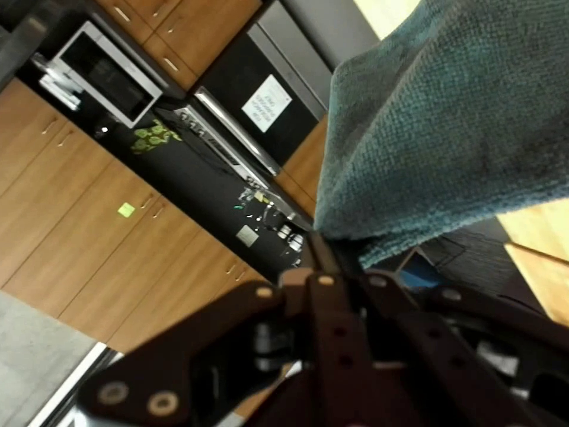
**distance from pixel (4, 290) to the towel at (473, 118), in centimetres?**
Just about 317.2 cm.

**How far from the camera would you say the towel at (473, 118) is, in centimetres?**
Estimated at 14.8 cm.

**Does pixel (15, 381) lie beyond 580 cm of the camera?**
No.

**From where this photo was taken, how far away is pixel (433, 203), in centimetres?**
Depth: 15.0 cm.

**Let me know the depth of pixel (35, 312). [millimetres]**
3188 mm or so.

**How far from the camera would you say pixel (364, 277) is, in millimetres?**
The camera is 131 mm from pixel (364, 277).

